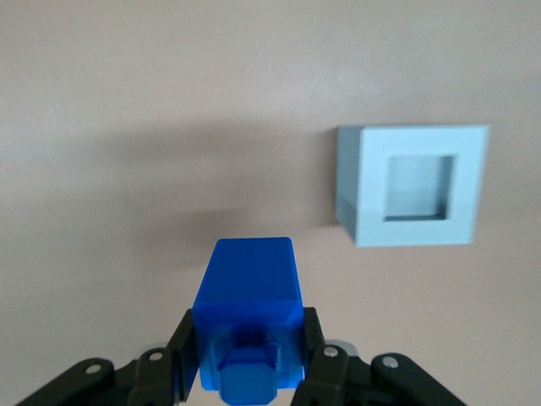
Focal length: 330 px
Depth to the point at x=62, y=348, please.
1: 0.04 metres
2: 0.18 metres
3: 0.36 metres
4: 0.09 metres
3: 0.36 metres
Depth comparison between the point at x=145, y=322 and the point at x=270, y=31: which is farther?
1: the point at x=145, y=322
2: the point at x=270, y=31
1: the point at x=145, y=322
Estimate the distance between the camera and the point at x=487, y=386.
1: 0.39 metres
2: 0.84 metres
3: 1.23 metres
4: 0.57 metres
1: 0.39 metres
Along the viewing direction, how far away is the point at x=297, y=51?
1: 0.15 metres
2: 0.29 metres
2: 0.29 metres
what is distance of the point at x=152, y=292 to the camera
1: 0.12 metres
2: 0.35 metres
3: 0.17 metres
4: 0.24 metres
2: 0.35 metres
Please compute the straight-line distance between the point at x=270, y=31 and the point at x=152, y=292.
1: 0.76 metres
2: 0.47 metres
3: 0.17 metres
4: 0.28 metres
4: 0.28 metres
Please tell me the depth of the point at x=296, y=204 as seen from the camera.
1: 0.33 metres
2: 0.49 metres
1: 0.33 metres
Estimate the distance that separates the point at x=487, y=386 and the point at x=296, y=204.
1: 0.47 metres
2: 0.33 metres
2: 0.33 metres
